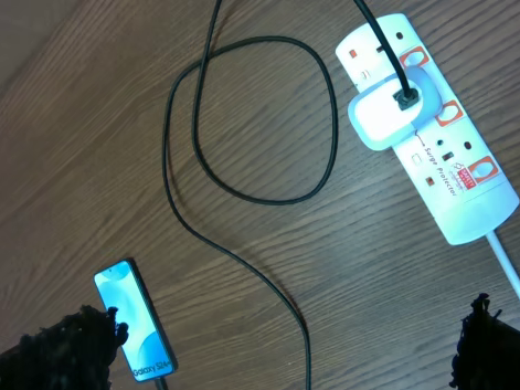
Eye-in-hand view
the white plug block at x=452, y=166 offset from the fingertips along pointing direction (millimetres): 208
side shift to align with the white plug block at x=452, y=166 (millimetres; positive means right): +132
